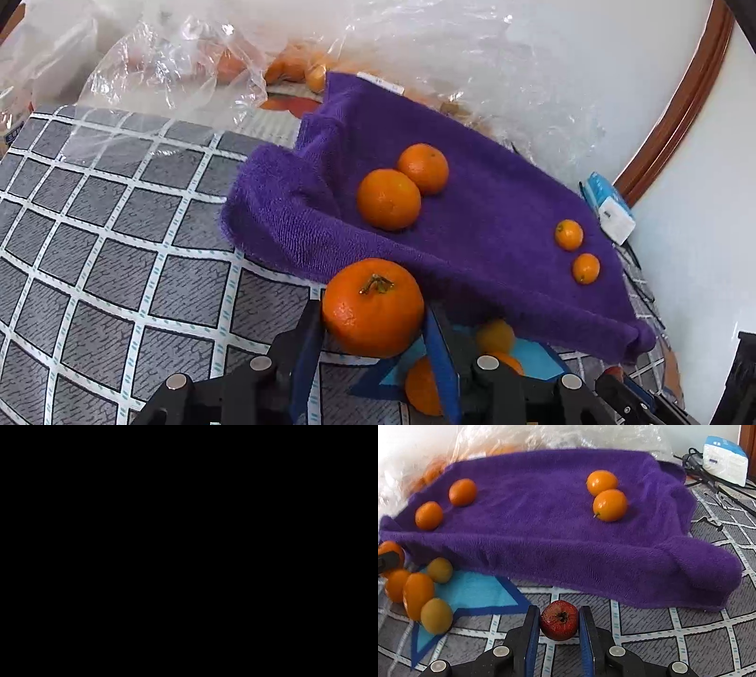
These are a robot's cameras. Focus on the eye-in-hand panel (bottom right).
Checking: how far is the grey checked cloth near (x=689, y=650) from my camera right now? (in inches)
4 in.
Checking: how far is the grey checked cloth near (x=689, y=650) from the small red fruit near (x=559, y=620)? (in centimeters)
9 cm.
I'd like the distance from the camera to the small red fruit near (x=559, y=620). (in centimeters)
11 cm.
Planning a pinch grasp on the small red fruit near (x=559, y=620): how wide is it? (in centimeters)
2 cm.
